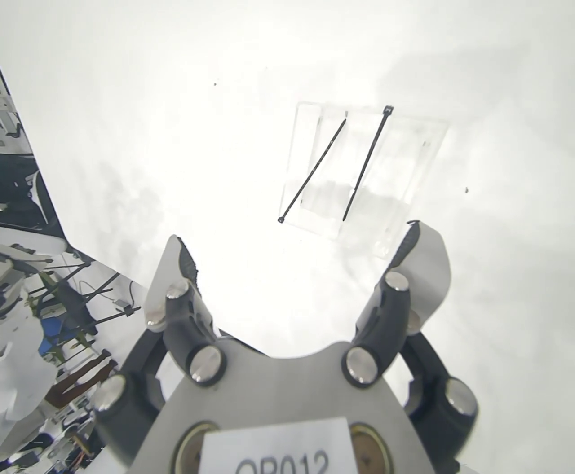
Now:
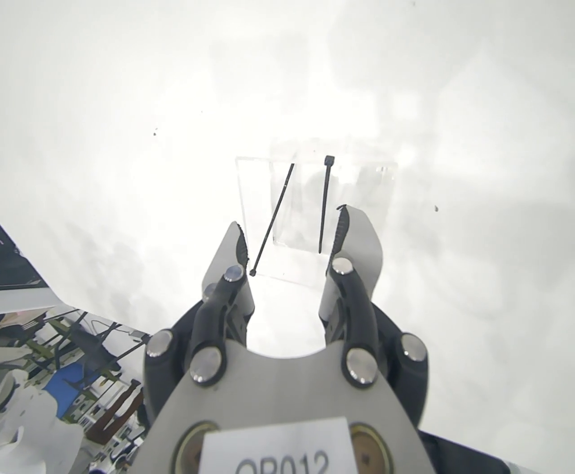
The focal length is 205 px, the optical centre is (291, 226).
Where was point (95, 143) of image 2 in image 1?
[155, 85]
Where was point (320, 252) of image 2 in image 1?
[344, 218]
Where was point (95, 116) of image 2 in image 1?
[163, 58]
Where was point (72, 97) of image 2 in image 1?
[147, 38]
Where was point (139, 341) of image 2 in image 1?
[121, 310]
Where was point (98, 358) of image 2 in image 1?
[78, 318]
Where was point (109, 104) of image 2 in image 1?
[181, 50]
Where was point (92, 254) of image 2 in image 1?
[116, 197]
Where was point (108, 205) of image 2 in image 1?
[147, 148]
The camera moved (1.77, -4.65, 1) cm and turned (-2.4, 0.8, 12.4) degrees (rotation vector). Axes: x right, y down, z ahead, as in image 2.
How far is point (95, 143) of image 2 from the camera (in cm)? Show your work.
Same point in image 1: (155, 85)
Lens distortion: too large to triangulate
Depth by eye ≈ 21.7 cm
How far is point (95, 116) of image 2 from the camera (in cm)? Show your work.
Same point in image 1: (163, 58)
Lens distortion: too large to triangulate
Depth by eye ≈ 20.0 cm
